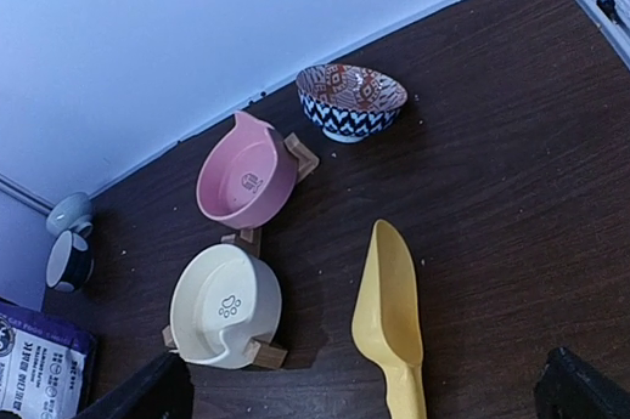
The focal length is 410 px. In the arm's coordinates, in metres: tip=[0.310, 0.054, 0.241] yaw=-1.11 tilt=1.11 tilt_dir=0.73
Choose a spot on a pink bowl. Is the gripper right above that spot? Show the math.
Pink bowl: pixel (247, 180)
Spot straight below the gripper: (512, 395)
Offset right in the image ≈ -0.259 m
Offset up in the image ≈ 0.255 m
Image right, in the arm's axes = (cos(yaw), sin(yaw)) = (cos(-1.11), sin(-1.11)) = (0.445, -0.896)
Image up, in the arm's axes = (-sin(yaw), cos(yaw)) = (0.896, 0.445)
Move = offset right · image right + offset up · image up = -0.259 · (0.445, -0.896) + 0.255 · (0.896, 0.445) = (0.113, 0.346) m
Target = tip + move = (0.310, 0.054) + (0.113, 0.346) = (0.423, 0.400) m
Length of the move = √(0.113² + 0.346²) = 0.364 m
Lined up (within 0.02 m)? 0.364 ≥ 0.02, so no
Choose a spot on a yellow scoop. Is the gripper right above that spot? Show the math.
Yellow scoop: pixel (384, 323)
Spot straight below the gripper: (512, 395)
Offset right in the image ≈ -0.076 m
Offset up in the image ≈ 0.060 m
Image right, in the arm's axes = (cos(yaw), sin(yaw)) = (cos(-1.11), sin(-1.11)) = (0.445, -0.896)
Image up, in the arm's axes = (-sin(yaw), cos(yaw)) = (0.896, 0.445)
Move = offset right · image right + offset up · image up = -0.076 · (0.445, -0.896) + 0.060 · (0.896, 0.445) = (0.020, 0.095) m
Target = tip + move = (0.310, 0.054) + (0.020, 0.095) = (0.330, 0.149) m
Length of the move = √(0.020² + 0.095²) = 0.097 m
Lined up (within 0.02 m)? 0.097 ≥ 0.02, so no
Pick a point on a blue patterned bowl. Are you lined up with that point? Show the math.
Blue patterned bowl: pixel (366, 96)
Spot straight below the gripper: (512, 395)
Offset right in the image ≈ -0.104 m
Offset up in the image ≈ 0.330 m
Image right, in the arm's axes = (cos(yaw), sin(yaw)) = (cos(-1.11), sin(-1.11)) = (0.445, -0.896)
Image up, in the arm's axes = (-sin(yaw), cos(yaw)) = (0.896, 0.445)
Move = offset right · image right + offset up · image up = -0.104 · (0.445, -0.896) + 0.330 · (0.896, 0.445) = (0.249, 0.240) m
Target = tip + move = (0.310, 0.054) + (0.249, 0.240) = (0.559, 0.294) m
Length of the move = √(0.249² + 0.240²) = 0.346 m
Lined up (within 0.02 m)? 0.346 ≥ 0.02, so no
